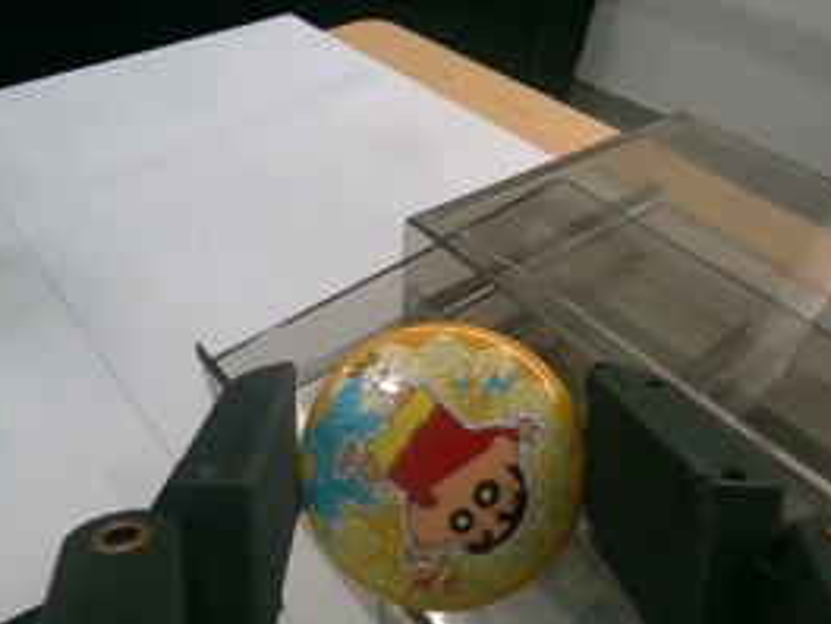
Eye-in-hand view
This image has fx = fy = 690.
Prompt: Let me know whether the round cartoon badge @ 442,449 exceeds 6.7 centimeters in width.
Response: No.

